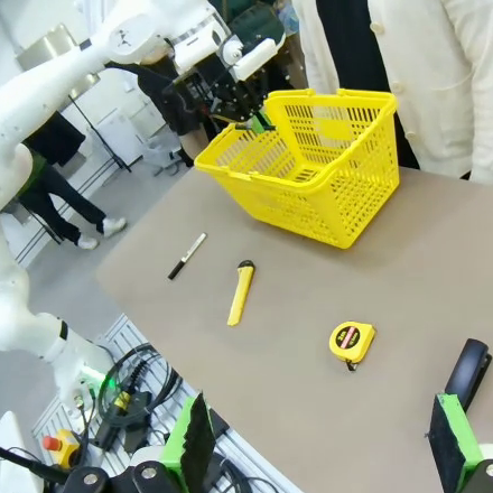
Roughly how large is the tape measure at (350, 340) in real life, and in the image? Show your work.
Real size: about 6.0 cm
Edges: (340, 360), (359, 323)
Apparent size = sqrt((359 - 340)^2 + (360 - 323)^2) = 42 px
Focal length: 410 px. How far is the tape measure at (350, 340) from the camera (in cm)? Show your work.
Distance from the camera = focal length * real size / apparent size = 410 * 6.0 / 42 = 58.6 cm
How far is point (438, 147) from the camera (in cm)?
72.9
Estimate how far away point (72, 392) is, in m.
0.79
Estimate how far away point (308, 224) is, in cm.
72.0
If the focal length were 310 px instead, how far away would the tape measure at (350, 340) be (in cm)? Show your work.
Distance from the camera = focal length * real size / apparent size = 310 * 6.0 / 42 = 44.3 cm
